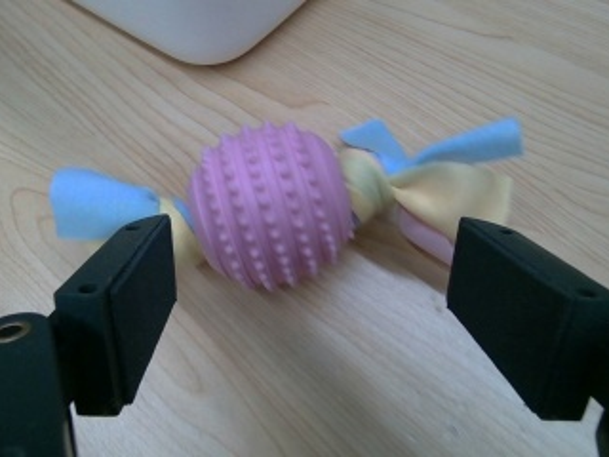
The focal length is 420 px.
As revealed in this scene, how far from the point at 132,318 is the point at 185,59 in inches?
6.45

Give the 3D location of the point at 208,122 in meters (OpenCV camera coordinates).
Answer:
(-0.047, -0.051, 0.197)

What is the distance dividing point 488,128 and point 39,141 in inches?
7.69

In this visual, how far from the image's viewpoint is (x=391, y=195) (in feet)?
0.478

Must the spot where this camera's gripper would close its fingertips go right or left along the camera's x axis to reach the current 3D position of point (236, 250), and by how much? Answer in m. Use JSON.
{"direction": "left", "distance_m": 0.022}

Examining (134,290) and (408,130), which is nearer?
(134,290)

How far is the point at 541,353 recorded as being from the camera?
0.075 meters

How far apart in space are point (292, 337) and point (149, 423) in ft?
0.191

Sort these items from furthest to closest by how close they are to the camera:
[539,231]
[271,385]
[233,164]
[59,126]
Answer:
[59,126] → [539,231] → [271,385] → [233,164]

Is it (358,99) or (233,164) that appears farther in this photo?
(358,99)

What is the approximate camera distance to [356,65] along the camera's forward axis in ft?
0.701

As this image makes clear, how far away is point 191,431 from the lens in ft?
0.460

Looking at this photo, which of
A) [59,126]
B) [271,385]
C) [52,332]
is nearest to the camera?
[52,332]

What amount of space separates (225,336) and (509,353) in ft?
0.332

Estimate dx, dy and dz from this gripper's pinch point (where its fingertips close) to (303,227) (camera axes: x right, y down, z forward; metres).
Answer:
(-0.002, -0.007, 0.014)

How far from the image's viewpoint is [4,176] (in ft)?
0.600

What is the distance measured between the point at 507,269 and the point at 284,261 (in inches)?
2.59

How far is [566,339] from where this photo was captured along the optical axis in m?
0.071

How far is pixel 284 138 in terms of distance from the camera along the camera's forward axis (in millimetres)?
130

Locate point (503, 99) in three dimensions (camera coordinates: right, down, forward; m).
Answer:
(0.095, -0.062, 0.205)

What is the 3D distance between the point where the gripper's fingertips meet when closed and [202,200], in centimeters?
3.8

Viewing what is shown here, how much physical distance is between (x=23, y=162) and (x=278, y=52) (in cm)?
13.8

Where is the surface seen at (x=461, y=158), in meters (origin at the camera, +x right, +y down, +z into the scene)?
(0.051, -0.023, 0.138)

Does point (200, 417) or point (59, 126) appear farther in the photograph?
point (59, 126)

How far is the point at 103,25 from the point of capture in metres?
0.226

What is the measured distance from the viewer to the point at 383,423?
5.61 inches

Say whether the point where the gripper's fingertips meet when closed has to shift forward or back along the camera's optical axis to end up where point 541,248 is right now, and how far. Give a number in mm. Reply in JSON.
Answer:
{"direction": "back", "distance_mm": 27}
